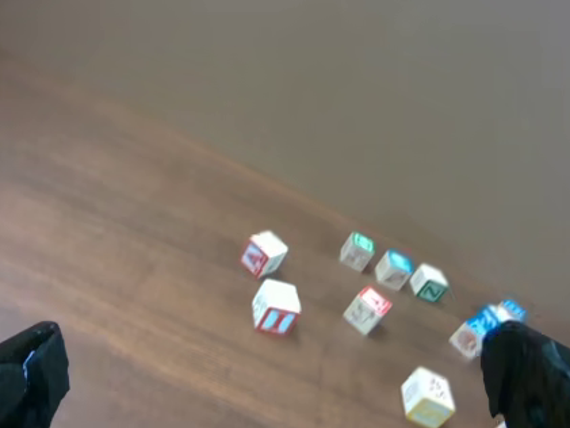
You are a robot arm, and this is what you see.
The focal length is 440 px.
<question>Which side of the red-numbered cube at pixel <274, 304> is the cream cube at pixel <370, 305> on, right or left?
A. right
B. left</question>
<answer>A</answer>
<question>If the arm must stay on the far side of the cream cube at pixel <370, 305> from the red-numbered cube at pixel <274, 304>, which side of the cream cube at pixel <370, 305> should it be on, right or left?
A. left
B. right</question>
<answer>B</answer>
